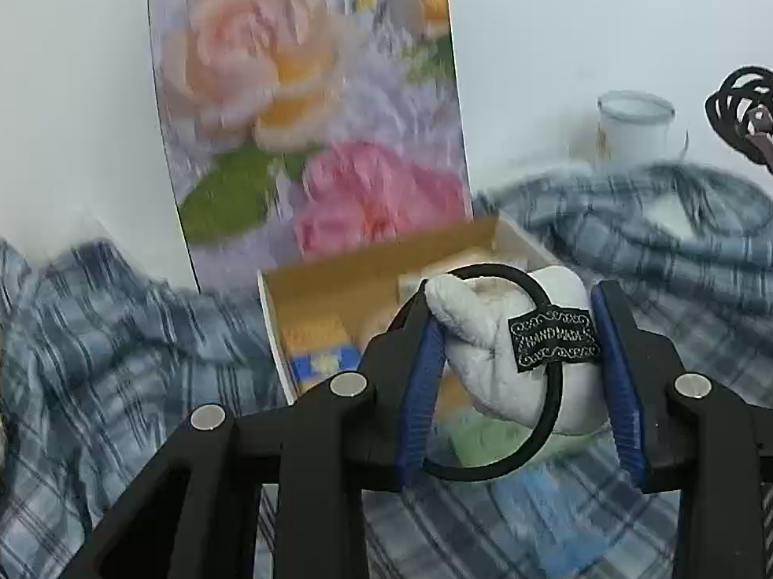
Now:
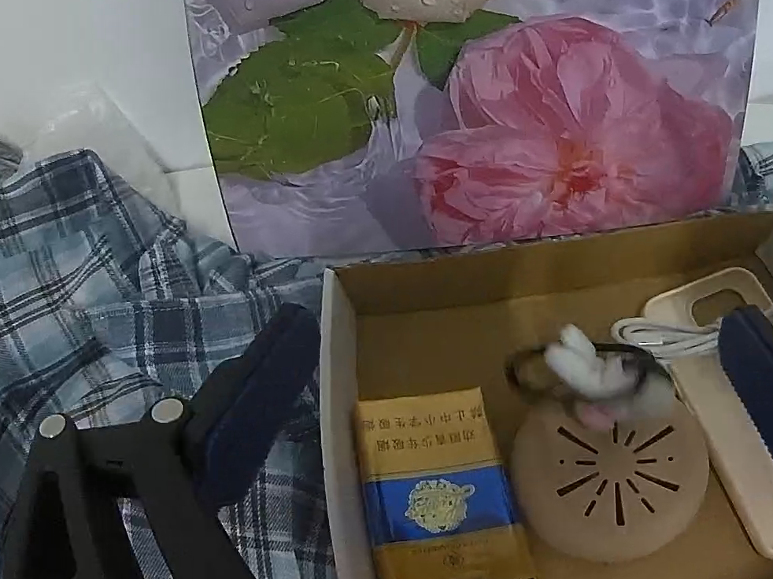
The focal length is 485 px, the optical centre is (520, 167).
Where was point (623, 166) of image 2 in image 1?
[400, 212]
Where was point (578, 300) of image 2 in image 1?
[389, 277]
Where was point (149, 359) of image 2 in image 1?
[171, 333]
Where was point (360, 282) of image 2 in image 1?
[275, 282]
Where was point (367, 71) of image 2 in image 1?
[262, 180]
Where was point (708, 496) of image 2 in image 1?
hidden
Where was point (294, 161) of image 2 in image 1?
[229, 232]
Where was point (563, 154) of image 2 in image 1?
[366, 210]
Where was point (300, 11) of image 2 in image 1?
[226, 152]
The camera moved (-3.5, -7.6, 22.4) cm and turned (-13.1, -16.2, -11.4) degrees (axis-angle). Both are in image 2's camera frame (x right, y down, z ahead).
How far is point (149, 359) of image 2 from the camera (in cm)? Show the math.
In image 1: (171, 333)
Lens distortion: too large to triangulate
Depth ≈ 14.6 cm
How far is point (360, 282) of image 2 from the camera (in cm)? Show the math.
In image 1: (275, 282)
Lens distortion: too large to triangulate
Depth ≈ 19.5 cm
